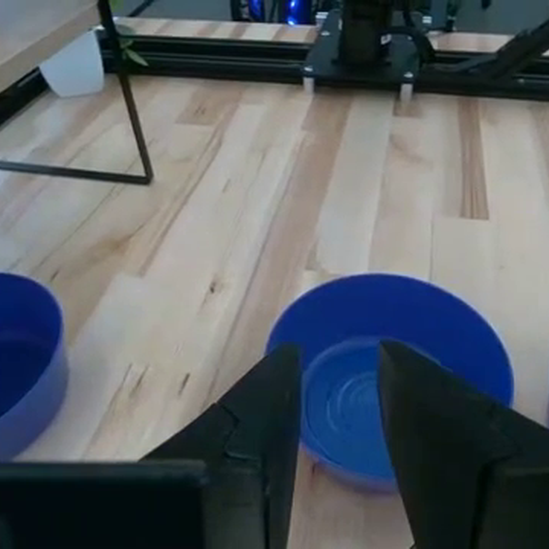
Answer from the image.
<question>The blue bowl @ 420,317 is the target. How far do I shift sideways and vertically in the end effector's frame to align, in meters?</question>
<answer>0.061 meters to the right / 0.064 meters down</answer>
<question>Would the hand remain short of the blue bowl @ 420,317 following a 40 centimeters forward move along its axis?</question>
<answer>No</answer>
